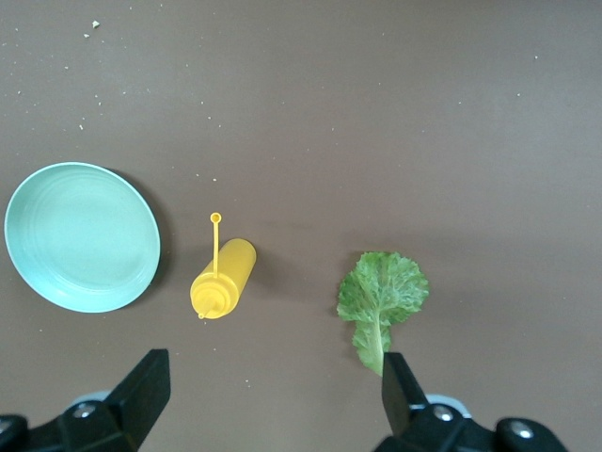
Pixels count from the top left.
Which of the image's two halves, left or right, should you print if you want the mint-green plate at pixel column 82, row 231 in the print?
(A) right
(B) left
(B)
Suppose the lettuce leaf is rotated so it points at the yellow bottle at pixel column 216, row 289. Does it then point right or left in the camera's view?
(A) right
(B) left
(B)
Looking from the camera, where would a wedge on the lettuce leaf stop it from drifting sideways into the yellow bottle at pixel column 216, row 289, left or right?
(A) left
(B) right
(A)
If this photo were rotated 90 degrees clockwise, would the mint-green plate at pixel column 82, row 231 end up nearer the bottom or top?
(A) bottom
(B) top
(B)
